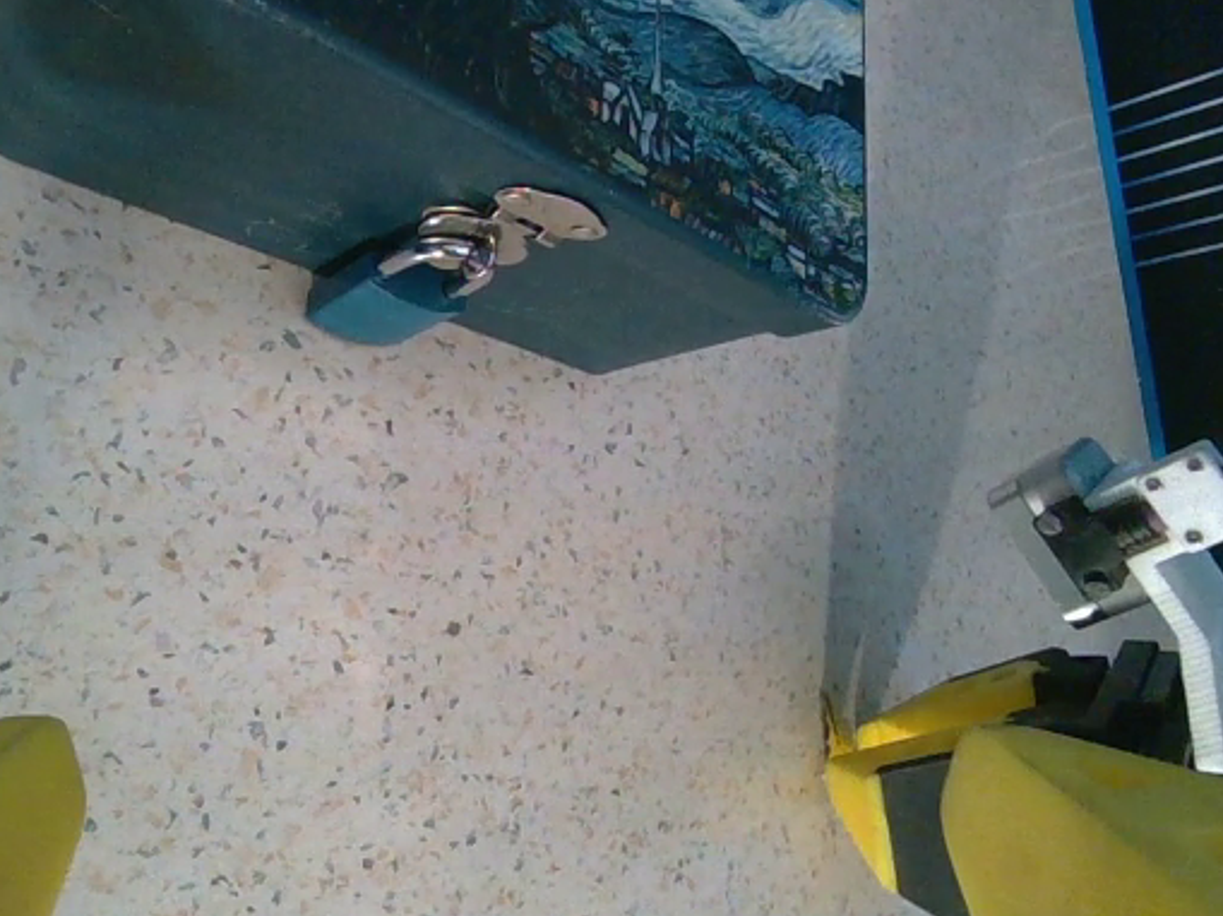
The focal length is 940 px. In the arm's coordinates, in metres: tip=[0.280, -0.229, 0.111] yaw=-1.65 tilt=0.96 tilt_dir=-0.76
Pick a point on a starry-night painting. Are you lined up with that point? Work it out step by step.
Starry-night painting: at (649, 8)
Spot straight below the gripper: (136, 708)
Error right in the image ≈ 0.053 m
Error up in the image ≈ 0.125 m
Image right, in the arm's axes = (cos(yaw), sin(yaw)) = (cos(-1.65), sin(-1.65)) = (-0.079, -0.997)
Image up, in the arm's axes = (-sin(yaw), cos(yaw)) = (0.997, -0.079)
Move = error right × image right + error up × image up = 0.053 × (-0.079, -0.997) + 0.125 × (0.997, -0.079) = (0.120, -0.063) m
Goal = tip + move = (0.280, -0.229) + (0.120, -0.063) = (0.400, -0.292) m
Distance to move = √(0.120² + (-0.063)²) = 0.136 m
Lined up (within 0.02 m)? 0.136 ≥ 0.02, so no
